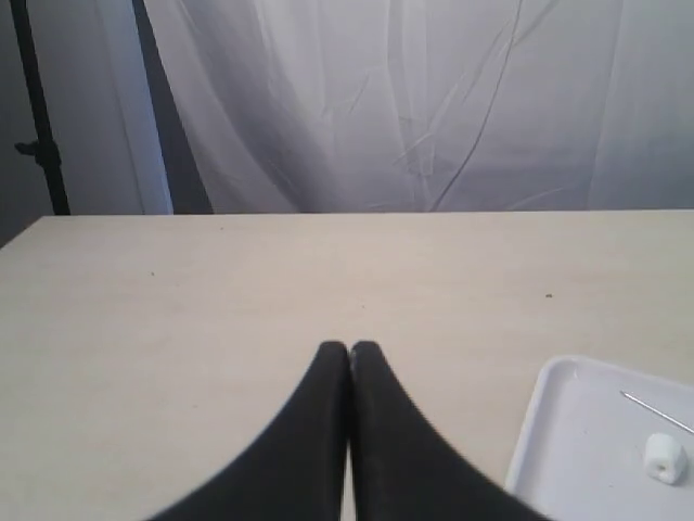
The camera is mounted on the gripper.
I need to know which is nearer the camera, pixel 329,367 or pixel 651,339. pixel 329,367
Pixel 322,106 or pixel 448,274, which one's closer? pixel 448,274
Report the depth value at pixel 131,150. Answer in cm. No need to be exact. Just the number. 108
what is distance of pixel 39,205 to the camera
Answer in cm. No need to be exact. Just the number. 96
